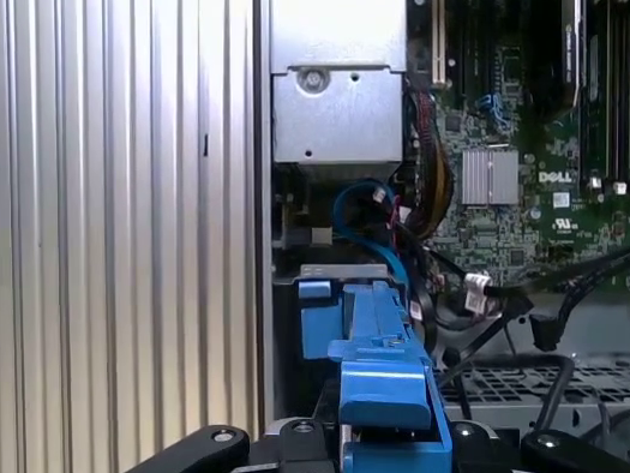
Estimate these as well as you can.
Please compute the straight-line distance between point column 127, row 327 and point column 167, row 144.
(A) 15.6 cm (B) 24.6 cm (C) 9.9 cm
(A) 15.6 cm
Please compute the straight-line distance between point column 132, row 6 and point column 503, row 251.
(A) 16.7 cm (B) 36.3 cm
(B) 36.3 cm
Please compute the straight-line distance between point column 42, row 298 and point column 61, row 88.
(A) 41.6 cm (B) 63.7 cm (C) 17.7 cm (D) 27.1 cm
(C) 17.7 cm
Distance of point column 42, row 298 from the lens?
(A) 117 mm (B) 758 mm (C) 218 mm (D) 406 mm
(D) 406 mm
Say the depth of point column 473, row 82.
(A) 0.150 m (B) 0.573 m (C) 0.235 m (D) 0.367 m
(D) 0.367 m
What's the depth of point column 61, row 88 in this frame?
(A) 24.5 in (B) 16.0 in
(B) 16.0 in
